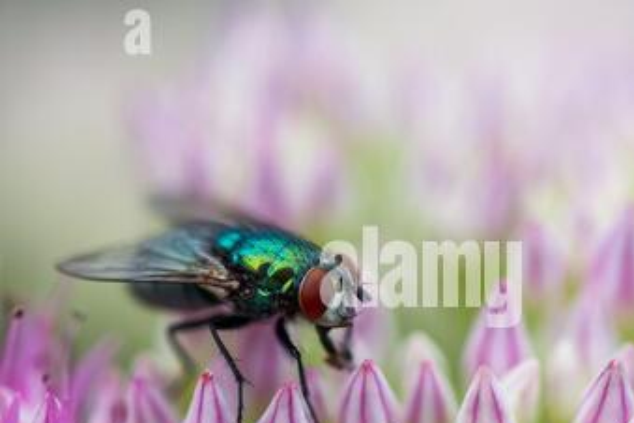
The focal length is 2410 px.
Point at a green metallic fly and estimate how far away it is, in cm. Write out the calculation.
Location: (234, 285)
Opposite edges: (62, 262), (358, 311)
Span in pixels = sqrt((358 - 62)**2 + (311 - 262)**2) = 300 px
Actual span ~ 1.0 cm
Depth = focal length * actual span / span in pixels = 2410 * 1.0 / 300 = 8.0 cm
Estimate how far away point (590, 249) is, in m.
0.088
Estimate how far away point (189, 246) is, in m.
0.082
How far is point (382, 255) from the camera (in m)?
0.091
